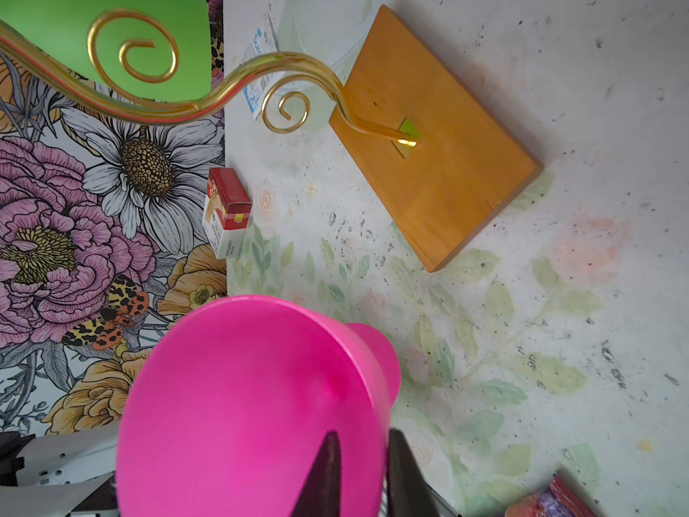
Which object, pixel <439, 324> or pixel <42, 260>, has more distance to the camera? pixel <42, 260>
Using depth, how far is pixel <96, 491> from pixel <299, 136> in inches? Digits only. 17.3
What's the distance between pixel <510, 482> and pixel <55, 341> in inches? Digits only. 29.8
